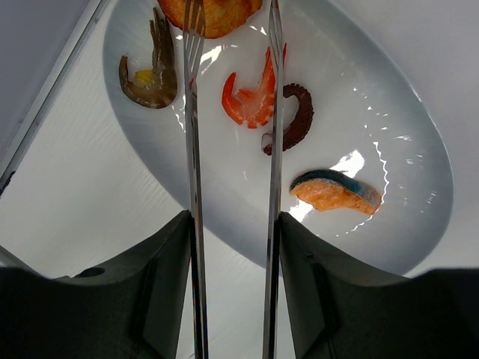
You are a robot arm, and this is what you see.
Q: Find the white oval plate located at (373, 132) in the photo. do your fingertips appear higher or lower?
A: lower
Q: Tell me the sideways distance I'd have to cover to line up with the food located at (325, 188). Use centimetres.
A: right by 7.5 centimetres
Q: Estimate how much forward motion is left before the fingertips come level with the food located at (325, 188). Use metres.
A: 0.078 metres
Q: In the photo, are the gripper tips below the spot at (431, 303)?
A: no
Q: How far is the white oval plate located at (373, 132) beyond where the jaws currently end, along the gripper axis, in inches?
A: 4.2 inches
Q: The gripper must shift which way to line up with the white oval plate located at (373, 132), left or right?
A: right
